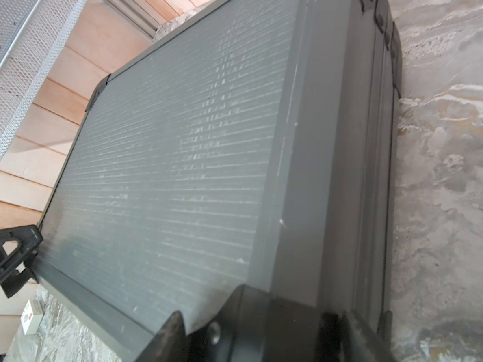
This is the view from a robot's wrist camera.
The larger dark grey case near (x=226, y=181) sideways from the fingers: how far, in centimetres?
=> left 1.8
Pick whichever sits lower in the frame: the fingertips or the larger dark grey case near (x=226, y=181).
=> the fingertips
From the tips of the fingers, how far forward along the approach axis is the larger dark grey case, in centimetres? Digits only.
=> 4.2
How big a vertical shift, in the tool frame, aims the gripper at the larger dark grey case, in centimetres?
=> up 3.1
